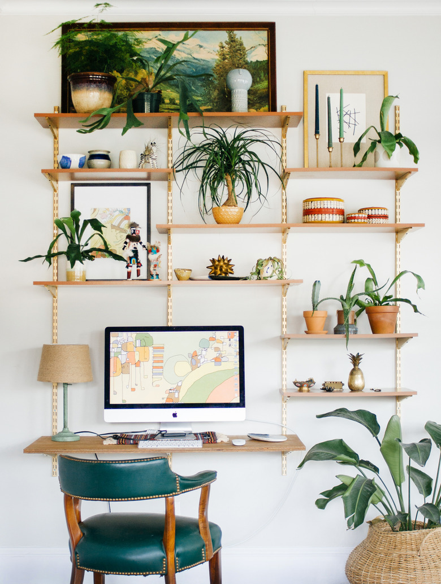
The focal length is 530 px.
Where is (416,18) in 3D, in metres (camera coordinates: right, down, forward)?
(1.07, -1.48, 2.87)

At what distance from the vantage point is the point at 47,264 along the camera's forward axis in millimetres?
2850

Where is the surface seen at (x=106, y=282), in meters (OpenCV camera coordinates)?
(-0.57, -0.05, 2.63)

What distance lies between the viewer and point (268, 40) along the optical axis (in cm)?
285

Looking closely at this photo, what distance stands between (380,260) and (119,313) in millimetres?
1429

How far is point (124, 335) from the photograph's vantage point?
2666 mm

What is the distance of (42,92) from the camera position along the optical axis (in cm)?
286

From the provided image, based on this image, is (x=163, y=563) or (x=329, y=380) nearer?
(x=163, y=563)

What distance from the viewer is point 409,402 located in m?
2.82

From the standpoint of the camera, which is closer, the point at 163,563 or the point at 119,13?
the point at 163,563

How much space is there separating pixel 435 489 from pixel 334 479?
0.52 metres

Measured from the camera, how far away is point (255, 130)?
285cm

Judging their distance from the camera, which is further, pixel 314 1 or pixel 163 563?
pixel 314 1

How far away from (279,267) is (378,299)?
51cm

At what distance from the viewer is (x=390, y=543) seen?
2295 millimetres

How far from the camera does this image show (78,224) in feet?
8.52

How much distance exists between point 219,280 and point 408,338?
0.99 m

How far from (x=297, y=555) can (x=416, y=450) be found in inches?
36.3

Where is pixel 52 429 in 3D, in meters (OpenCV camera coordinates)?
(-0.89, 0.73, 2.80)

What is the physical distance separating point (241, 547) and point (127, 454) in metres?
0.78

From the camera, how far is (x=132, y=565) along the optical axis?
191 cm
